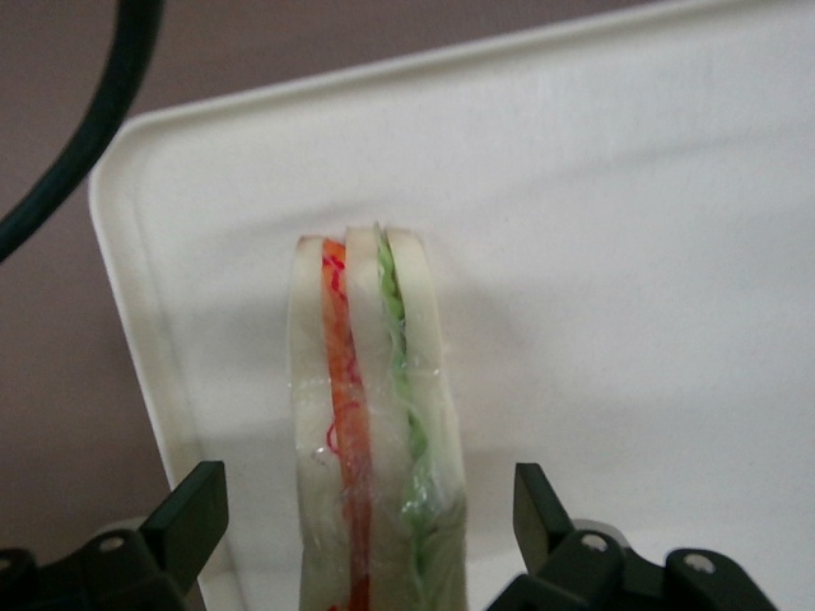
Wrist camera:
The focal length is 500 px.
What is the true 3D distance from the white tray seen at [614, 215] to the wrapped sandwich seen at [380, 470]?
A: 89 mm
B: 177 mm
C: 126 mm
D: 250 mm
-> C
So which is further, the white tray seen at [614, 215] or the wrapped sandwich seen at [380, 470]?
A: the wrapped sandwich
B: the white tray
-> B
